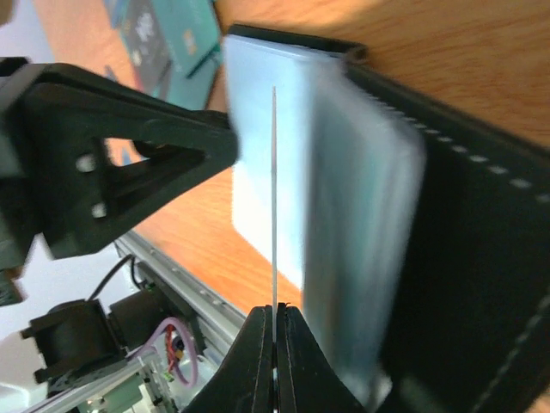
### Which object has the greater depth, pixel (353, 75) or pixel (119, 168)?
Pixel (119, 168)

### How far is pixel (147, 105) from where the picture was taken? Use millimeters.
About 145 mm

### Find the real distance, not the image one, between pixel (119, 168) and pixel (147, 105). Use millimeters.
About 42 mm

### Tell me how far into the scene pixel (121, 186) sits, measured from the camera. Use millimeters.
About 160 mm

